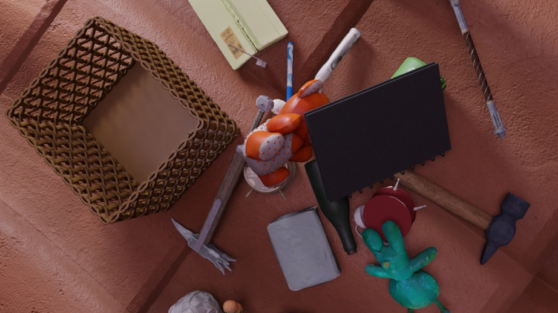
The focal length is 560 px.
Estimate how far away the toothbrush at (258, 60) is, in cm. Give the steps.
Edges: (225, 44), (266, 65)
Real span across the line of sight ~ 7.9 cm
Span in the image = sqrt((266 - 225)**2 + (65 - 44)**2) = 46 px
Distance from the camera = focal length * real span / span in the image = 560 * 7.9 / 46 = 96.2 cm
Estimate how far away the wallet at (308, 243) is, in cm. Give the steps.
Edges: (288, 213), (315, 285)
Real span across the line of sight ~ 13.4 cm
Span in the image = sqrt((315 - 288)**2 + (285 - 213)**2) = 77 px
Distance from the camera = focal length * real span / span in the image = 560 * 13.4 / 77 = 97.5 cm
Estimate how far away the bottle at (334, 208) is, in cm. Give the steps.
Edges: (304, 164), (356, 252)
Real span across the line of sight ~ 17.7 cm
Span in the image = sqrt((356 - 304)**2 + (252 - 164)**2) = 102 px
Distance from the camera = focal length * real span / span in the image = 560 * 17.7 / 102 = 97.2 cm
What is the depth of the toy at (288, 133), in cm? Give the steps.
Edges: (246, 168), (326, 97)
Real span across the line of sight ~ 17.4 cm
Span in the image = sqrt((326 - 246)**2 + (168 - 97)**2) = 107 px
Distance from the camera = focal length * real span / span in the image = 560 * 17.4 / 107 = 91.1 cm
